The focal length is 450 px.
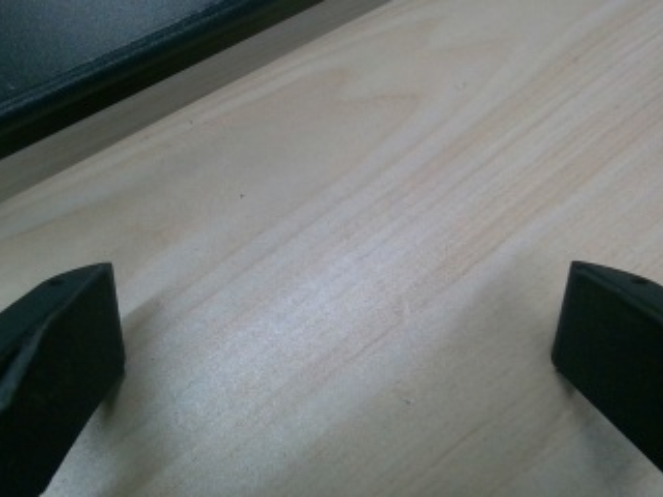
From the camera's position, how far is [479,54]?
197 millimetres

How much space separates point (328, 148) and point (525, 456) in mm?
114

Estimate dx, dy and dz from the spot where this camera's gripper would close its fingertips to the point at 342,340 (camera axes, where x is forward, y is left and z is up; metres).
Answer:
(0.017, -0.004, -0.019)

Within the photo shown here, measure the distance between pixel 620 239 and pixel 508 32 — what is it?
10.7 centimetres

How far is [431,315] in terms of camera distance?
0.14 m

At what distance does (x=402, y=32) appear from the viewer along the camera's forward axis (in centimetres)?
20.1

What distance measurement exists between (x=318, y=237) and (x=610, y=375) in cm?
8.5

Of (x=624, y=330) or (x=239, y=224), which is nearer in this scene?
(x=624, y=330)

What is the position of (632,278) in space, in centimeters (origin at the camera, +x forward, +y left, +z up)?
(9.2, -5.8, -0.6)

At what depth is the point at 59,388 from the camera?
7.2 cm

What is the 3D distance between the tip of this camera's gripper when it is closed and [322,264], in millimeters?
28

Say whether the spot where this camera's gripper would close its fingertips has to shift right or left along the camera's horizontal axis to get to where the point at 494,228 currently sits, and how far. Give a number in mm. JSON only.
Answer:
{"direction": "right", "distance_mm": 54}

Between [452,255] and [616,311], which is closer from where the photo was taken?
[616,311]

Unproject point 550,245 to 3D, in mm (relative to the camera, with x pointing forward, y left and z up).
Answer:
(151, -70, 1)

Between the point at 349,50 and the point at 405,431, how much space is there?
0.15m

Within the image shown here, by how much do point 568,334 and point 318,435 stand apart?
0.07 metres

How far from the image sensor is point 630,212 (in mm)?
159

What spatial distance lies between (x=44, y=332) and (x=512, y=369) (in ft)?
0.38

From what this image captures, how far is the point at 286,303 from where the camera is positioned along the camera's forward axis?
0.441 feet

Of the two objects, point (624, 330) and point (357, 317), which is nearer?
point (624, 330)

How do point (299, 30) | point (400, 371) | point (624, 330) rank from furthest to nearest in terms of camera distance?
point (299, 30), point (400, 371), point (624, 330)

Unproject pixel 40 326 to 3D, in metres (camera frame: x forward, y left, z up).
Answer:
(0.069, 0.047, -0.013)

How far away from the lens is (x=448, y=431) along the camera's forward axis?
0.399 feet

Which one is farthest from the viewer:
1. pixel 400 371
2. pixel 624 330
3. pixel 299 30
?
pixel 299 30

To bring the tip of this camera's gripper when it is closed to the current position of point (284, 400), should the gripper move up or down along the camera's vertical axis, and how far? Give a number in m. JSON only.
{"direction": "down", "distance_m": 0.034}

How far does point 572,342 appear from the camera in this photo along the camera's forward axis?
0.10 metres

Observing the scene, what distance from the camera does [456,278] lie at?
14.3 cm
